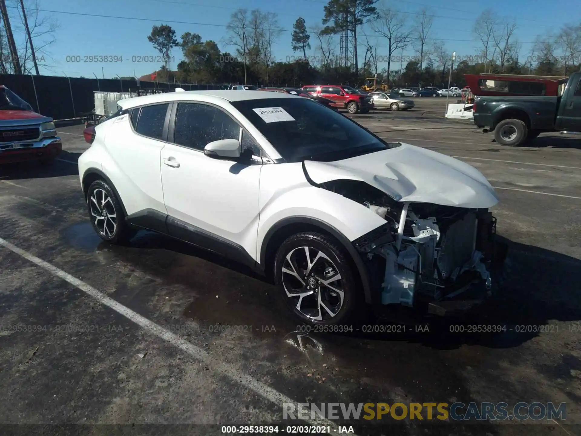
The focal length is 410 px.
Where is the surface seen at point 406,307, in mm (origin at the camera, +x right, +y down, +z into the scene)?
(821, 629, 2916)

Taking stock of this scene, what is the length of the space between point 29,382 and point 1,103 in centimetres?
903

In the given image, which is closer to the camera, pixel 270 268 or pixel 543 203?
pixel 270 268

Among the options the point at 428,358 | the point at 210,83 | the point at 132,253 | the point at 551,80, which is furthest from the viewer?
the point at 210,83

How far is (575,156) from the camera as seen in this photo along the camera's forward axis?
11.4 meters

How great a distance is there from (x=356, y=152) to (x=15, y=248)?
416cm

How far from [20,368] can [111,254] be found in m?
1.99

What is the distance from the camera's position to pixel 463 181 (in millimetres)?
3275

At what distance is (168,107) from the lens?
423cm

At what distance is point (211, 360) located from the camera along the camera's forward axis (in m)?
2.94

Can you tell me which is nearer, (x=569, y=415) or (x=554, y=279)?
(x=569, y=415)

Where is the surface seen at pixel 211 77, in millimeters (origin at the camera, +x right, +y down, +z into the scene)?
(-10583, -18789, 55500)

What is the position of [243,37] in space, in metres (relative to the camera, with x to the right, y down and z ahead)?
(-6.77, -25.70, 59.06)

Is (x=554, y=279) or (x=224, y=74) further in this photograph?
(x=224, y=74)

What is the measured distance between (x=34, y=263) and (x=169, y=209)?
5.79ft

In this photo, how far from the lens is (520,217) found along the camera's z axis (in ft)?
19.6

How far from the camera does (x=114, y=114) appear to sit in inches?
194

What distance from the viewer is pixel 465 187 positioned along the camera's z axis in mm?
3178

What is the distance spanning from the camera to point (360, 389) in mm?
2646

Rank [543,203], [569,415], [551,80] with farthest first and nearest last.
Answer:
[551,80], [543,203], [569,415]

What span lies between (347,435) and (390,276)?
106cm

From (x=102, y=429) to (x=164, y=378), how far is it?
485 millimetres

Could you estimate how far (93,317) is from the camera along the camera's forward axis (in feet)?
11.5
